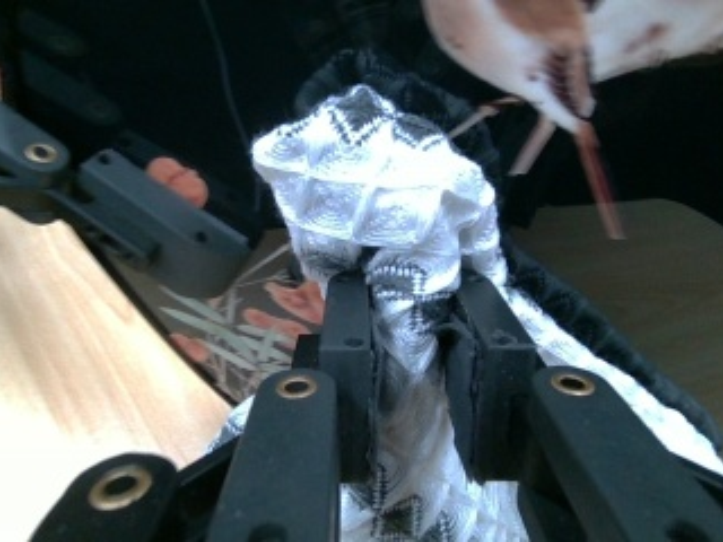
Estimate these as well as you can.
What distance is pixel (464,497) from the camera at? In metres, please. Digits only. 0.090
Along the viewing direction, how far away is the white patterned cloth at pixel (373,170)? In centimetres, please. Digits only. 7.6
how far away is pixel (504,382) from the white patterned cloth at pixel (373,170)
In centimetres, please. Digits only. 3.7
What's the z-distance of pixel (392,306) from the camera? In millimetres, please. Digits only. 84
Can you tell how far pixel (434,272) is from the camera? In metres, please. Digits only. 0.084
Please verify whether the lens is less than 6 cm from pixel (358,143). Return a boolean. false
